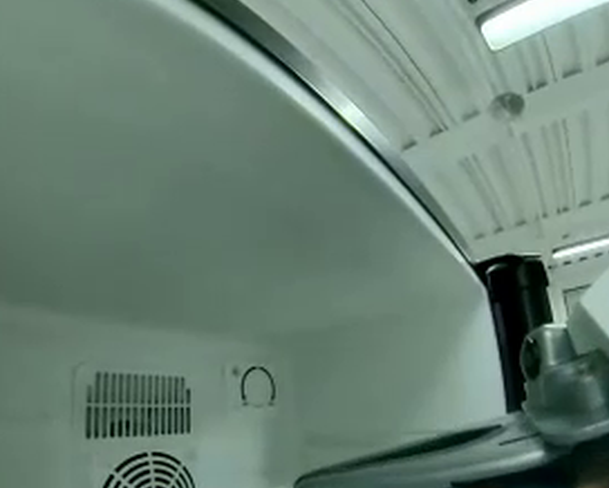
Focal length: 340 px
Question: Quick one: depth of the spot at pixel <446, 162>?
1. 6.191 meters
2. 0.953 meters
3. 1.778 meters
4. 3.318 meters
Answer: 4

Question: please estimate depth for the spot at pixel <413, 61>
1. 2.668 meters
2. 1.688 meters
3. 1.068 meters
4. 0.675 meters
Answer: 1

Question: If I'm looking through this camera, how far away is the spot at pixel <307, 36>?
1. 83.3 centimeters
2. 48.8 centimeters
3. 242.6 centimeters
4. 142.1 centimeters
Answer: 3

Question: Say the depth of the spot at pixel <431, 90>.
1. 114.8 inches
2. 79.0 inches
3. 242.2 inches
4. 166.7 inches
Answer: 1

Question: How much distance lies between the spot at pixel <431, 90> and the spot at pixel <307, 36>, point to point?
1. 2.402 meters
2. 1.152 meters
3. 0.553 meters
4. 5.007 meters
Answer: 2

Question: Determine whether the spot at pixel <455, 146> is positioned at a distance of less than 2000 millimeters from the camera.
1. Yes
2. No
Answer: 2

